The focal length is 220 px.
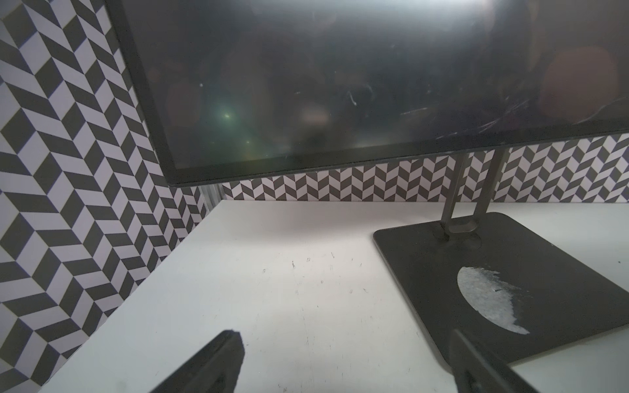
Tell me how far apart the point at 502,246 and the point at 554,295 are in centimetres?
8.0

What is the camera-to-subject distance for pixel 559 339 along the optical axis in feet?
0.664

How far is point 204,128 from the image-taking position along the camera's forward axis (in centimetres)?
13.0

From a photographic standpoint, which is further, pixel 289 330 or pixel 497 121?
pixel 289 330

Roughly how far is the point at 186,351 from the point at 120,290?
0.189 meters

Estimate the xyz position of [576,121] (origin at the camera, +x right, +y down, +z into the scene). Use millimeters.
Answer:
(187, -58, 163)

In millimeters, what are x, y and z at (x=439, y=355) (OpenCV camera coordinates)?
(107, 133, 204)

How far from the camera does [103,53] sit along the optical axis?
1.006 ft

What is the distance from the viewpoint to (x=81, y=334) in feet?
0.896

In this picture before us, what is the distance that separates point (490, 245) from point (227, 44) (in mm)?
374

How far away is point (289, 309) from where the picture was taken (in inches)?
9.79

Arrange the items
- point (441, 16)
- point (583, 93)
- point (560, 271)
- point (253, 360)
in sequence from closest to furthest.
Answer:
point (441, 16)
point (583, 93)
point (253, 360)
point (560, 271)

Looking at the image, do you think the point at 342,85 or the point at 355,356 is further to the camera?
the point at 355,356

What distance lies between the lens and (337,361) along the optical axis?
20.1 centimetres

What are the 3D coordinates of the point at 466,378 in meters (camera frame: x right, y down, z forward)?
(0.054, 0.062, 0.082)

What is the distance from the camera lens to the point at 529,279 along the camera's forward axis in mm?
262

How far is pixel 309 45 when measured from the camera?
4.95 inches

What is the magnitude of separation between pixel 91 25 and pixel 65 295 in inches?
12.77

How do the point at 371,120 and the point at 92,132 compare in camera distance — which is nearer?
the point at 371,120

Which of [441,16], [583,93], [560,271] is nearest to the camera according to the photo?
[441,16]

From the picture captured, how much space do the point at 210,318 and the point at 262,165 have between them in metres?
0.199

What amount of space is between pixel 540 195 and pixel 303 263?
50.5 centimetres

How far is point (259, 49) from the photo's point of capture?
0.123m
